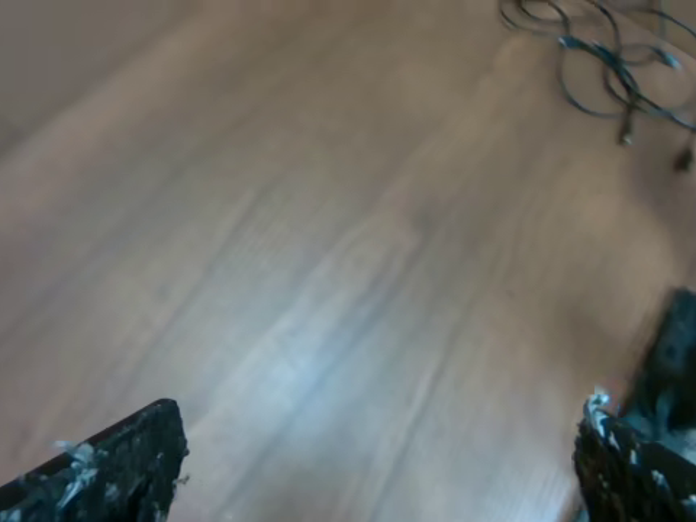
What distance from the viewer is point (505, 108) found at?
0.649 m

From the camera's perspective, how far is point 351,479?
1.539ft

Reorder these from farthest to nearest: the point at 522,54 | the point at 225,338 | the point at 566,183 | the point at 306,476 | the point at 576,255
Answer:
1. the point at 522,54
2. the point at 566,183
3. the point at 576,255
4. the point at 225,338
5. the point at 306,476

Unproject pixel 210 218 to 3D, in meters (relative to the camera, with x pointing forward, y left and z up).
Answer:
(0.561, 0.157, 0.050)

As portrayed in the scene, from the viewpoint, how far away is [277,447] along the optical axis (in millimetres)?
476

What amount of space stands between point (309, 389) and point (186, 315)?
154mm

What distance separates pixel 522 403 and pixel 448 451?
0.099 metres

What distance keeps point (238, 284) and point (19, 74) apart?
0.331m

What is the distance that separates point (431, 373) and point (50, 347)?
1.293 feet

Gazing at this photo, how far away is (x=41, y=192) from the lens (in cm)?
56.1

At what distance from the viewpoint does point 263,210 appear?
1.867 feet

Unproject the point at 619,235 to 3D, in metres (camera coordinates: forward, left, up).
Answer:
(0.587, -0.356, 0.033)

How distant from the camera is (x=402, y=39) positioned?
68.1cm

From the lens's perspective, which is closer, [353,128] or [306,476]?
[306,476]

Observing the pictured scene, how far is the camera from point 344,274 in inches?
21.49

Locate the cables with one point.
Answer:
(631, 65)

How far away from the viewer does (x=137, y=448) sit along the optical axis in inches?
3.20

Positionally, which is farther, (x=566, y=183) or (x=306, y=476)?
(x=566, y=183)
